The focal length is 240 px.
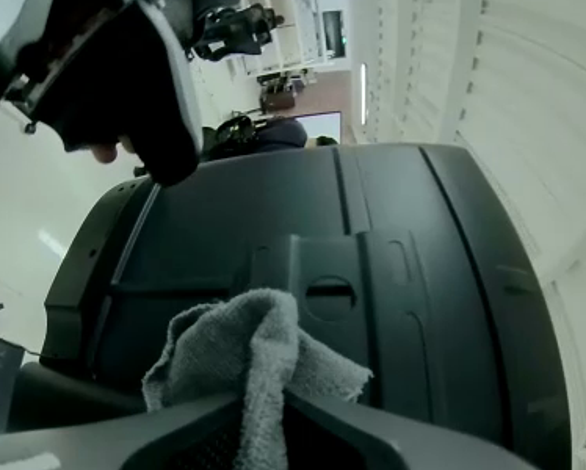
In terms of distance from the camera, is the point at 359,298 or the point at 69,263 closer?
the point at 359,298

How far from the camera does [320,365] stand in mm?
102

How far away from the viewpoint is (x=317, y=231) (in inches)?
11.16

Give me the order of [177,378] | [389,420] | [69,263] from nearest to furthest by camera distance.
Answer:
[389,420] → [177,378] → [69,263]

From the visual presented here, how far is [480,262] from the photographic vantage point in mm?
236

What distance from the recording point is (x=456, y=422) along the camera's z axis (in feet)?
0.46

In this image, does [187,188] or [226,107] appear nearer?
[187,188]

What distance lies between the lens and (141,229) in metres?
0.34

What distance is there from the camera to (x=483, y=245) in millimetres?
252

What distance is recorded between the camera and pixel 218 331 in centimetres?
10.2

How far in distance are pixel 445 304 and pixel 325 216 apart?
167mm

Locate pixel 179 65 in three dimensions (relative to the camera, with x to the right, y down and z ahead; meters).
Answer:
(-0.049, -0.078, 0.091)

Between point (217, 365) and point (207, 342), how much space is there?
12mm

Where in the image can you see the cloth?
(251,386)

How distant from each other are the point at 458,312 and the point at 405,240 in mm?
119

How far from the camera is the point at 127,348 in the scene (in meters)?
0.22

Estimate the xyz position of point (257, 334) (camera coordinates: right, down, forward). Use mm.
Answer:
(-15, 43, 96)

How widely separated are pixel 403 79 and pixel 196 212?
162.77 inches
